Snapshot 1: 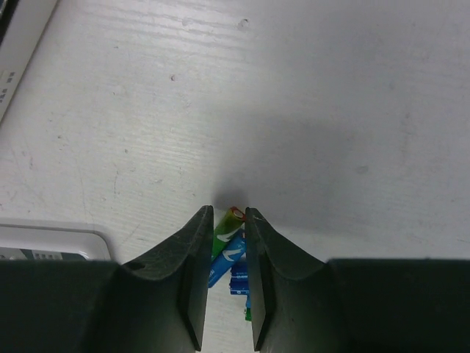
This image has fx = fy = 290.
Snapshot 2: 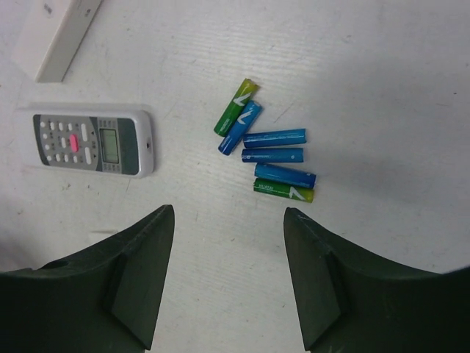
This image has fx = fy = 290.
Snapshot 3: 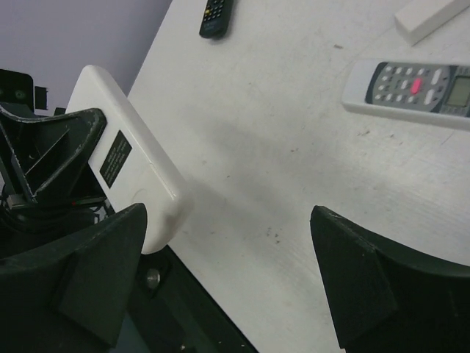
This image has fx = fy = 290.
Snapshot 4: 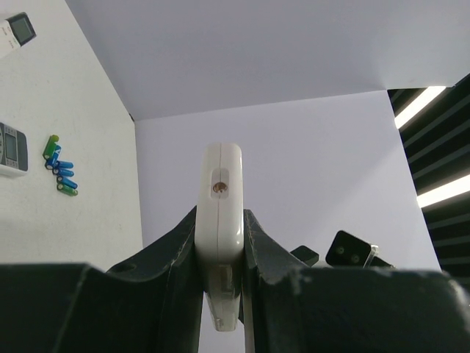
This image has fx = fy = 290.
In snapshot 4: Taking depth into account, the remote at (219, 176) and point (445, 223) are 271 centimeters apart.
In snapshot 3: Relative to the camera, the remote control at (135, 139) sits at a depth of 17 centimeters.
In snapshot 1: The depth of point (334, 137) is 13 centimeters.
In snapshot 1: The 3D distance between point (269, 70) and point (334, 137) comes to 4 centimeters.
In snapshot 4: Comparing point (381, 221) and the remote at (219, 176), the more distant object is point (381, 221).
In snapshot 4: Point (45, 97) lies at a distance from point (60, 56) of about 11 centimeters.
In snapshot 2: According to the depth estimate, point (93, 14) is 21 centimeters from the camera.
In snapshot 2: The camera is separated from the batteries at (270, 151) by 20 centimeters.
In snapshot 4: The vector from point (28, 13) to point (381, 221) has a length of 98 centimeters.
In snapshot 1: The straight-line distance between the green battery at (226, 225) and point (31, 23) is 12 centimeters.
